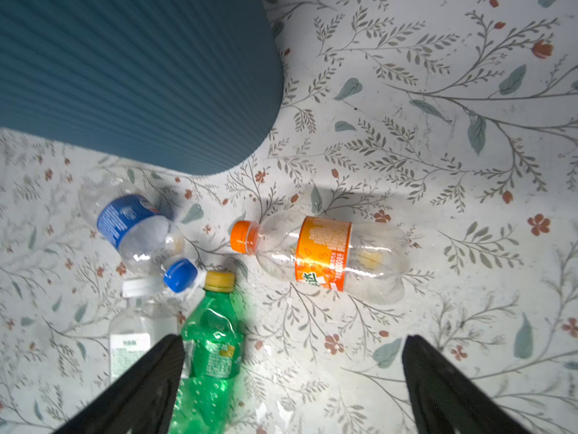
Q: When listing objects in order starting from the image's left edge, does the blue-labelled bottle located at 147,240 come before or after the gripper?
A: Before
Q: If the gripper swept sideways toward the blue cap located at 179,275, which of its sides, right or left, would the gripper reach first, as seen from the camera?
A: Right
